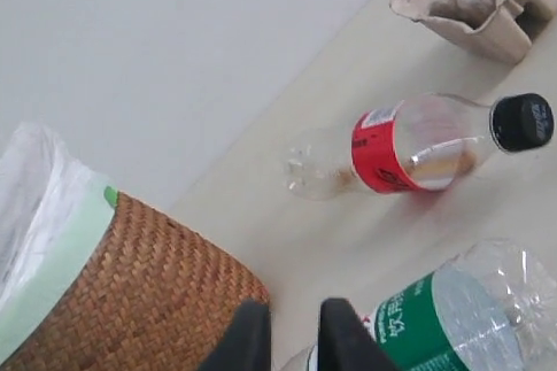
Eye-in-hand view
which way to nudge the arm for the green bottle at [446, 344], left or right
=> right
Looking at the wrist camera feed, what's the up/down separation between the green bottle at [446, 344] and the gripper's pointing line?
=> 8.2 cm down
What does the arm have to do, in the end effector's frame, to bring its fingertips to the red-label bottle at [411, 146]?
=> 7.8 cm right, 2.8 cm down, 24.5 cm forward
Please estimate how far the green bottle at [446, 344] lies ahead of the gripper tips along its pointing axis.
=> about 11.2 cm
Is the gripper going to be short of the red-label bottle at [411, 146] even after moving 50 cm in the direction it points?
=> no
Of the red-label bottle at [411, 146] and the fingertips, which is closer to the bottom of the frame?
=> the fingertips
